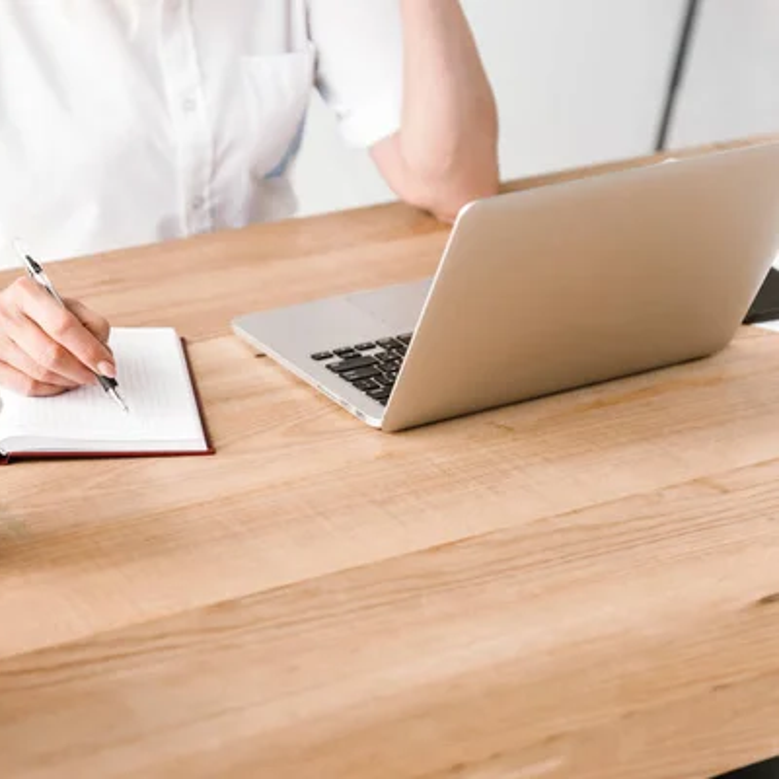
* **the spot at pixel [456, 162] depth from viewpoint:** 1.86 m
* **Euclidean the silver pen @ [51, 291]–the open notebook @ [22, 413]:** 0.08 m
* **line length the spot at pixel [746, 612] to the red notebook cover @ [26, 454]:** 0.45 m
